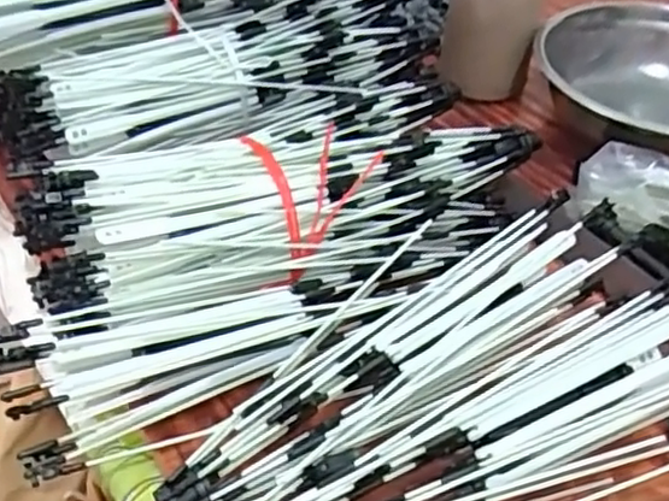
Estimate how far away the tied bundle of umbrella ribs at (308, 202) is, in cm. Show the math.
Edges: (23, 238), (536, 142)
Real span ≈ 33.3 cm
Span in the image = sqrt((536 - 23)^2 + (238 - 142)^2) = 522 px
Focal length ≈ 780 px
Depth = focal length * real span / span in the image = 780 * 33.3 / 522 = 49.8 cm
